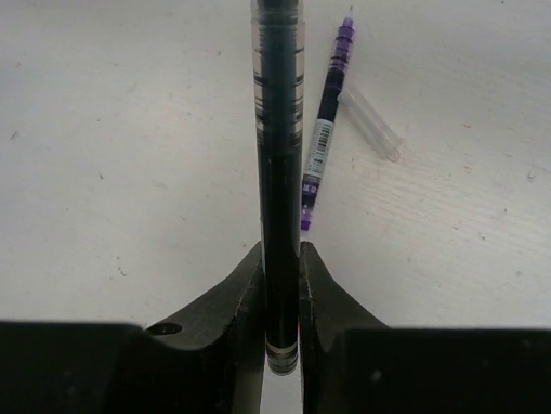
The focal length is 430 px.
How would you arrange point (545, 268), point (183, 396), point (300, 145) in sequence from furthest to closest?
point (545, 268)
point (300, 145)
point (183, 396)

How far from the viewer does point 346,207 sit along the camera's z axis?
222 mm

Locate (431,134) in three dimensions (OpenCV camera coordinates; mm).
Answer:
(81, -37, 215)

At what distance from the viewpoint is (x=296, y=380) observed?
221mm

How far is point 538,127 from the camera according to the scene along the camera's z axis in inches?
8.01

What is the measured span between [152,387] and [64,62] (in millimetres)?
276

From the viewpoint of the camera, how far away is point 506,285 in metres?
0.202

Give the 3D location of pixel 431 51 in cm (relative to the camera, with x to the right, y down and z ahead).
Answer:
(8.2, -8.2, 21.8)

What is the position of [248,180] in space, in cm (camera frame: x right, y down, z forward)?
(-1.5, -1.5, 23.5)

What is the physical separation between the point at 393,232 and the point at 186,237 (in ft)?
0.372

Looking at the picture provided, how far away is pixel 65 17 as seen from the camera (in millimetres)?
270

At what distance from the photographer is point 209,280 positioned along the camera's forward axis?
0.775ft

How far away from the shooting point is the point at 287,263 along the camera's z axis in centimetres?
10.4

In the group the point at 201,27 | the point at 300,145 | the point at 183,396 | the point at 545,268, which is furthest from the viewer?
the point at 201,27

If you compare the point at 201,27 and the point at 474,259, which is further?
the point at 201,27

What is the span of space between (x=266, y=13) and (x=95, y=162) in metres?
0.212

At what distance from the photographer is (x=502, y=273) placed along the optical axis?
0.202 metres

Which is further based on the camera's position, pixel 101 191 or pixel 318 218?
pixel 101 191

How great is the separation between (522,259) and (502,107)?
0.253 ft

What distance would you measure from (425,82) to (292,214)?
15.7 cm

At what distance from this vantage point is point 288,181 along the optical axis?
92 mm

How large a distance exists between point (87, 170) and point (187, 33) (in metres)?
0.101

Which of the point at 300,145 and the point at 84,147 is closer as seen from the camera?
the point at 300,145
